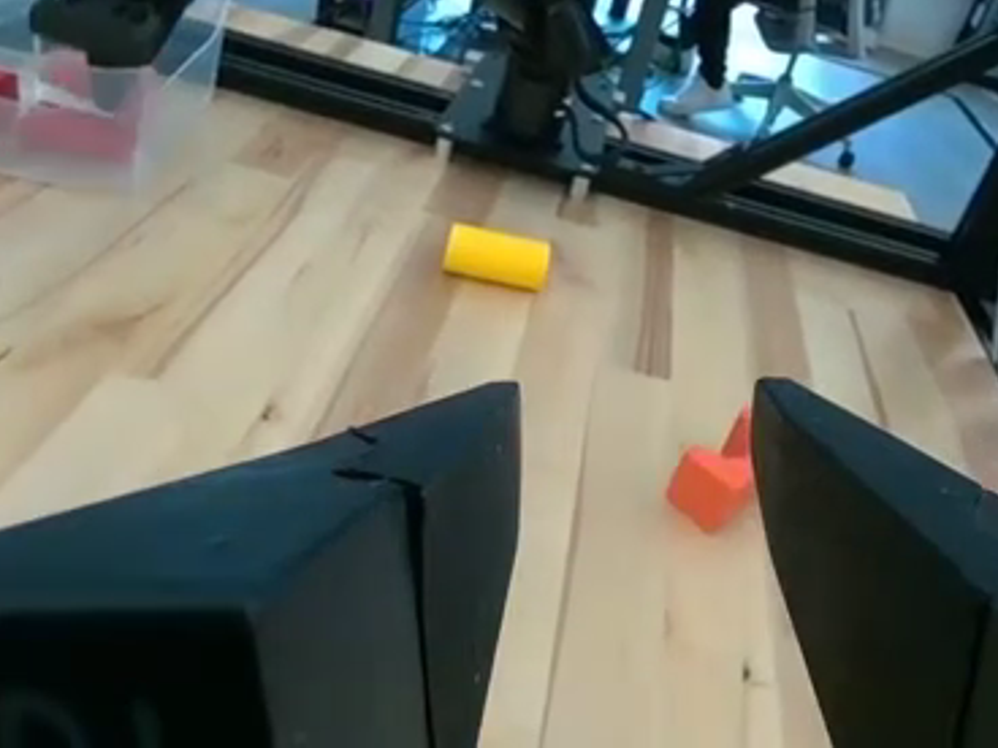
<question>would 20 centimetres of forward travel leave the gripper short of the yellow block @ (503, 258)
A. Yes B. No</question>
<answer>A</answer>
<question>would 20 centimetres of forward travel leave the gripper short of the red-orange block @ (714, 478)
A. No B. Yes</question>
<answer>B</answer>
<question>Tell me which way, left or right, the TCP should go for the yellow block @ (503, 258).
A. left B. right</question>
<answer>A</answer>
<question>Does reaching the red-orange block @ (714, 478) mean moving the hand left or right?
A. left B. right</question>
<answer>B</answer>
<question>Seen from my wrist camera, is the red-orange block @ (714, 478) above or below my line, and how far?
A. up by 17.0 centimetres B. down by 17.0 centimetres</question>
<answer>B</answer>
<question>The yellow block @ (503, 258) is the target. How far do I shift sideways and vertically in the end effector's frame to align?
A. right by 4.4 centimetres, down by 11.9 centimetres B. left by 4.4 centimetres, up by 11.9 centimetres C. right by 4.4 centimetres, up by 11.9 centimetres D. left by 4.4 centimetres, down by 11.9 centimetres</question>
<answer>D</answer>
